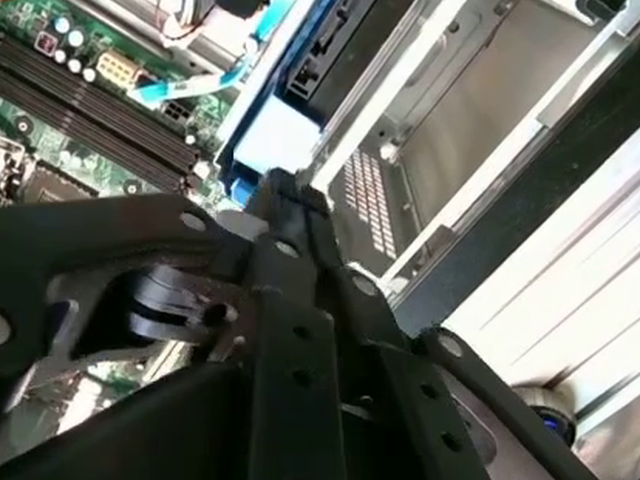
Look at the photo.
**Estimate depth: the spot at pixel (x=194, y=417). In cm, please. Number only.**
7.6

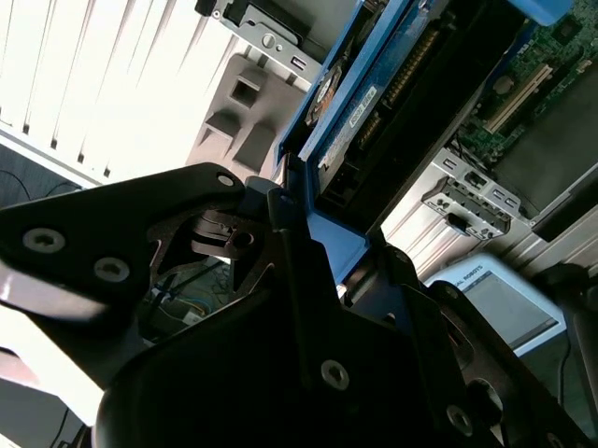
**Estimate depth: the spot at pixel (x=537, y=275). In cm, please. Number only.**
56.3

